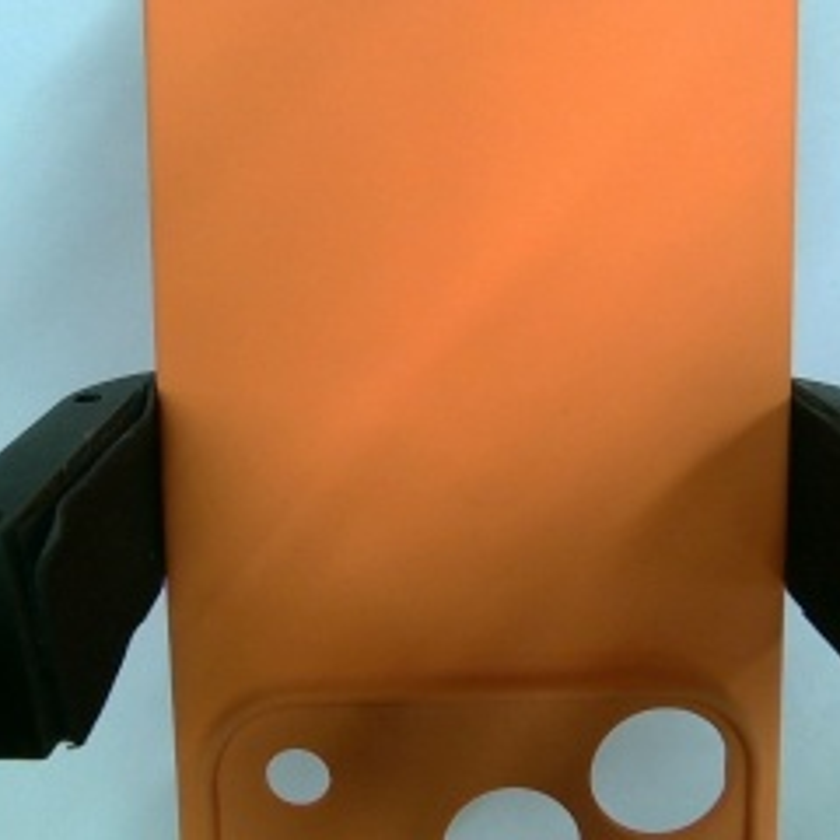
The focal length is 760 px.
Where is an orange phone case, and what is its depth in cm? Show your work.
Location: (474, 183)
Endpoints: (166, 419), (785, 419)
Span in the image = 785 - 166 = 619 px
Physical span ≈ 7.1 cm
Distance from the camera = focal length · physical span / span in the image = 760 · 7.1 / 619 = 8.7 cm
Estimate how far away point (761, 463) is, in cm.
8.7
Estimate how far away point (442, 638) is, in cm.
8.8
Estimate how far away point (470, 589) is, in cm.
8.8
